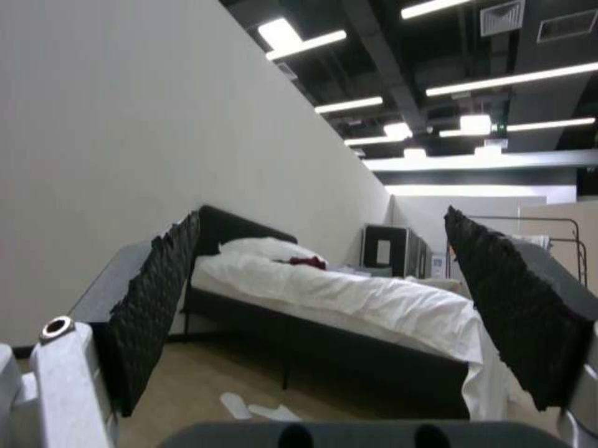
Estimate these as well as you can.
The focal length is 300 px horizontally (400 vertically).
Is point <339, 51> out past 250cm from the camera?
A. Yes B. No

A

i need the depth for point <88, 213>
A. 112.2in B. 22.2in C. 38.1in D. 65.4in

D

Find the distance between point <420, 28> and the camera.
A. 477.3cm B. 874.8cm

A

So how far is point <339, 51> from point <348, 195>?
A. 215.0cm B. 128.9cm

A

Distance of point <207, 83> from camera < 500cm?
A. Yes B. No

A

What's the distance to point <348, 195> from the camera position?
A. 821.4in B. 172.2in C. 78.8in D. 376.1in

B

